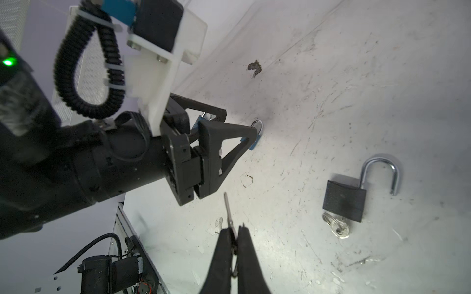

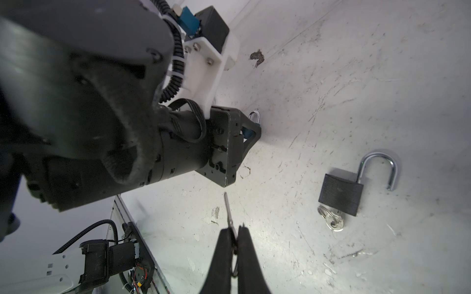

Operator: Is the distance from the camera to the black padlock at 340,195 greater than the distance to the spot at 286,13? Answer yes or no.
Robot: No
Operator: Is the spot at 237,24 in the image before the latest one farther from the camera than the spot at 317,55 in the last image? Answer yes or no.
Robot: Yes
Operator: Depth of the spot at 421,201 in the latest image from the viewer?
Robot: 13.0 centimeters
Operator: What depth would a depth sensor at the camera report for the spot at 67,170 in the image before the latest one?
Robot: 11.0 centimeters
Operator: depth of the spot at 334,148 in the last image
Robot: 17.5 centimeters
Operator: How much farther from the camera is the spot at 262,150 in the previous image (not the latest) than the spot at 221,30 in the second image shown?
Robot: 8.6 centimeters
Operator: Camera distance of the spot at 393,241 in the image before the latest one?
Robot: 13.9 centimeters
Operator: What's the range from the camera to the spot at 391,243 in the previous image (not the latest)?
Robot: 14.0 centimeters
